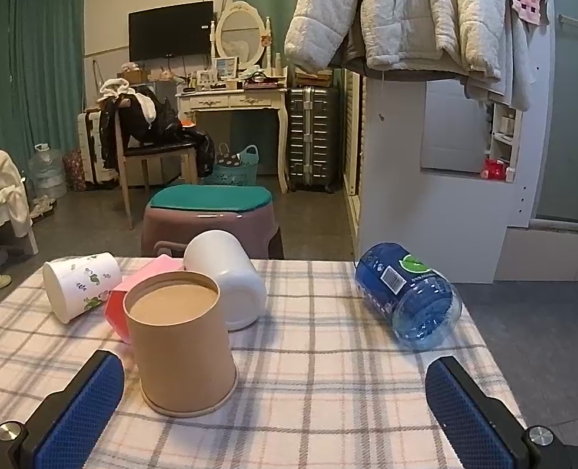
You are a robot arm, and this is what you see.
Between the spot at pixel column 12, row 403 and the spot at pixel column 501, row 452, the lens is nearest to the spot at pixel column 501, row 452.
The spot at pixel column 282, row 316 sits 0.371 m from the camera.
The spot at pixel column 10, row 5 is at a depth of 2.268 m.
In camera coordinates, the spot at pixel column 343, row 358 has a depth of 0.311 m.
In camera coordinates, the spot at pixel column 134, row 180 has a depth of 2.373 m.
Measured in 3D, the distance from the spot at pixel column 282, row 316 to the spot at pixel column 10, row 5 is 4.130 m.
